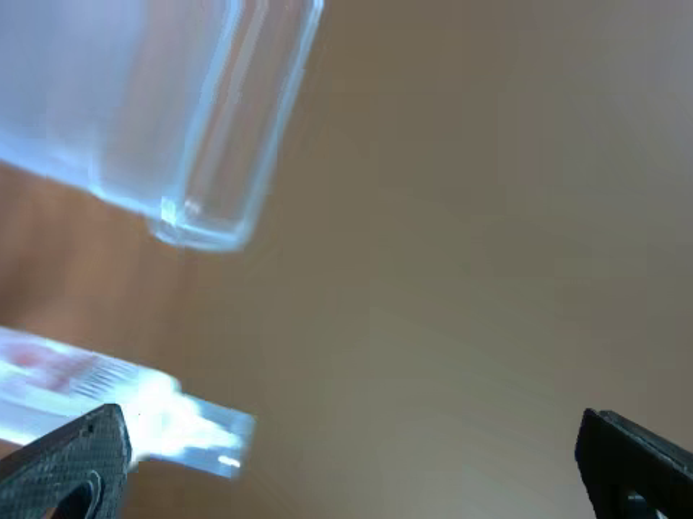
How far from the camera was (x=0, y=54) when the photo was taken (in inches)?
7.60

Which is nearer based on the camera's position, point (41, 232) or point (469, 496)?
point (41, 232)

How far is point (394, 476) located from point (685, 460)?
60.4 centimetres

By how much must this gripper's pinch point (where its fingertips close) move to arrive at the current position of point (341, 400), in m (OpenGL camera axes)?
(-0.010, -0.150, -0.520)

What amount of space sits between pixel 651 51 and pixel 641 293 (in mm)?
319

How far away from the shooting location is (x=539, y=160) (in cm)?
59.8

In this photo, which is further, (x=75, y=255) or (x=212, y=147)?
(x=212, y=147)

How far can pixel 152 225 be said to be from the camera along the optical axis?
394 mm

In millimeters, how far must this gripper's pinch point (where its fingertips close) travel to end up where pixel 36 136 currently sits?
222

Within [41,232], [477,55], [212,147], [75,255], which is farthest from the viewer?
[477,55]

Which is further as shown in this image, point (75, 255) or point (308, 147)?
point (308, 147)

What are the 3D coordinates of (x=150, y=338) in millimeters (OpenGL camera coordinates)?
(-193, -78, -470)

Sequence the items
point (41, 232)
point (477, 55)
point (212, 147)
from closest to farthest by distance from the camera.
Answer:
point (41, 232) → point (212, 147) → point (477, 55)

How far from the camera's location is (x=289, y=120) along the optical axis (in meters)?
0.609

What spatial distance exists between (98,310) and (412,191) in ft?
1.278

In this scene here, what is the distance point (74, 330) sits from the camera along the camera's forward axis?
32.1cm

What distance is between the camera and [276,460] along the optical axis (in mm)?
622

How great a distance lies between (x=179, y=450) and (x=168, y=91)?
216 mm

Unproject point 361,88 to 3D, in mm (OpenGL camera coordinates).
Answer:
(20, 221, -603)

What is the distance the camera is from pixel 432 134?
0.600 m

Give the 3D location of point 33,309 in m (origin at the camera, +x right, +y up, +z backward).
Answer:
(-0.176, -0.028, -0.270)

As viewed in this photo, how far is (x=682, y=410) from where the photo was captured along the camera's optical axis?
0.601 metres

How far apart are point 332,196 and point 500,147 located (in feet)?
0.743

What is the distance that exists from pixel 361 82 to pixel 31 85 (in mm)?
447

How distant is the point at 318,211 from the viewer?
609mm

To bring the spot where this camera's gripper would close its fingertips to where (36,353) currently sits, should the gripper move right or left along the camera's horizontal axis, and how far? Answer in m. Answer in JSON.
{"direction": "left", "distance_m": 0.149}

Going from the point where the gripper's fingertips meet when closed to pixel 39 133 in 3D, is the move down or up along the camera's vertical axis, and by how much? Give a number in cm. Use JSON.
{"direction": "up", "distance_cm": 9.5}
